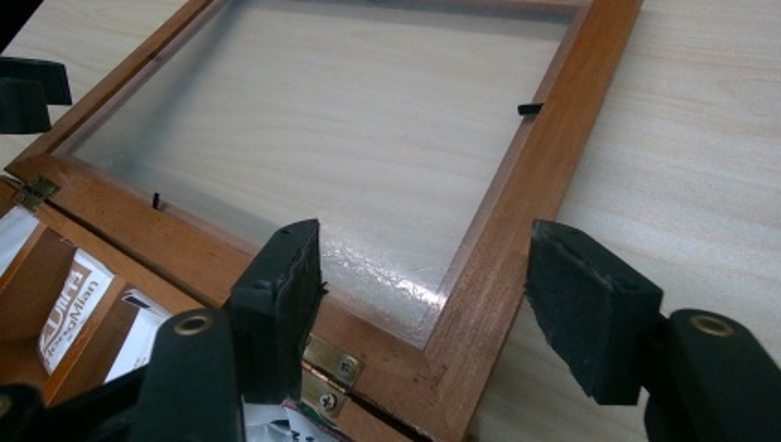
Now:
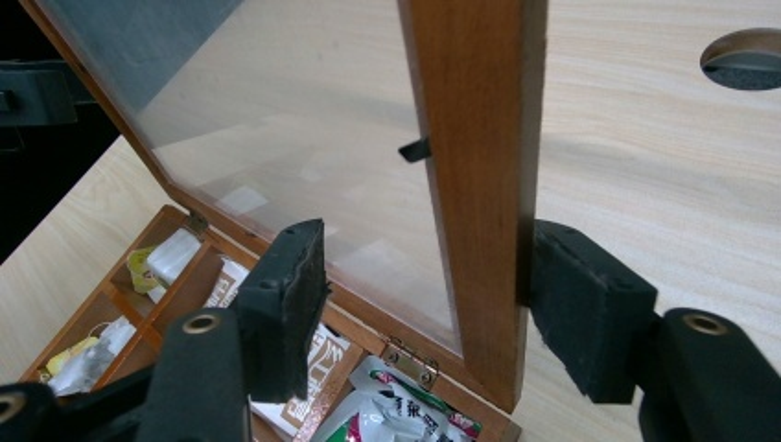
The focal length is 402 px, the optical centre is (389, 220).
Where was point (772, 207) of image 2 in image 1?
out of view
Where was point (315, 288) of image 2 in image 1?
on the gripper
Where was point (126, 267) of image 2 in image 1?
out of view
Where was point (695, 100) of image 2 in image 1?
out of view
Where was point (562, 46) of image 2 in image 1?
out of view
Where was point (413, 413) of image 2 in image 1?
out of view
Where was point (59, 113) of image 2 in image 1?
moved
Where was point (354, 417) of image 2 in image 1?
out of view
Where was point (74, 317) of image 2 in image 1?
out of view
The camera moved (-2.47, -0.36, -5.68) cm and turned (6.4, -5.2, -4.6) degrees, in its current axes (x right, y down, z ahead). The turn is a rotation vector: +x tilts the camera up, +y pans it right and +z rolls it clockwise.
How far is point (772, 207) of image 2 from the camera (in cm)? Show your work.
In image 1: out of view, so can't triangulate
Depth ≈ 18.7 cm
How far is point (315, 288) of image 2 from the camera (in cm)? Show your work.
In image 1: it moves with the camera, so can't triangulate
Depth ≈ 8.9 cm
